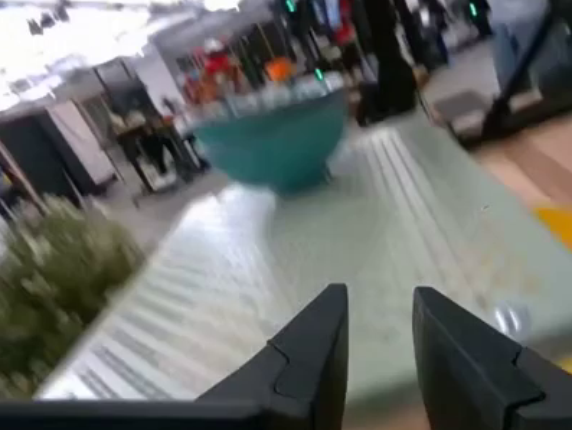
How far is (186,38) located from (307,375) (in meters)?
4.46

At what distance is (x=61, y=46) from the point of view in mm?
4116

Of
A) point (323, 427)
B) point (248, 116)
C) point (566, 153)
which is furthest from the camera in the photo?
point (566, 153)

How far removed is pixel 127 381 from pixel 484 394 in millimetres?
165

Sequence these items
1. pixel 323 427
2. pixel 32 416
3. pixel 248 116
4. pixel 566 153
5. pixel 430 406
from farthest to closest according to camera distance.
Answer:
pixel 566 153 > pixel 248 116 > pixel 430 406 > pixel 323 427 > pixel 32 416

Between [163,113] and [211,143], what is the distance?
13.438 ft

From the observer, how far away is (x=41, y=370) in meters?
0.33

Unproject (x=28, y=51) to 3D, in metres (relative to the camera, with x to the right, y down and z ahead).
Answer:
(-2.059, -1.318, 4.087)

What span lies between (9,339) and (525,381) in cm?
34.7

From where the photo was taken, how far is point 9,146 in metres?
3.43

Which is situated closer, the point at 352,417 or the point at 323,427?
the point at 323,427

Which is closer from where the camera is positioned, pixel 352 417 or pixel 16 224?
pixel 352 417

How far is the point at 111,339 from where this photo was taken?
9.36 inches

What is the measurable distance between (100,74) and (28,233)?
4.08 m

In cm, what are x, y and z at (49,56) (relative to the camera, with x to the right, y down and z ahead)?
(-191.5, -129.1, 412.7)

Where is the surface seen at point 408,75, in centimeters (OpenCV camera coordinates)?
(18.8, -21.3, 70.1)

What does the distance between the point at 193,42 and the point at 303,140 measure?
13.732 ft

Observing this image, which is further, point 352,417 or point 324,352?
point 352,417

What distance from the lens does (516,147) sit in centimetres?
66.7

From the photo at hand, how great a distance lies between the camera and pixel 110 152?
13.675ft

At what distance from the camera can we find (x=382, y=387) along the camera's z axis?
133 millimetres

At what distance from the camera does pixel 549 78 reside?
0.41 meters

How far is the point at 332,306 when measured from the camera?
0.301 ft
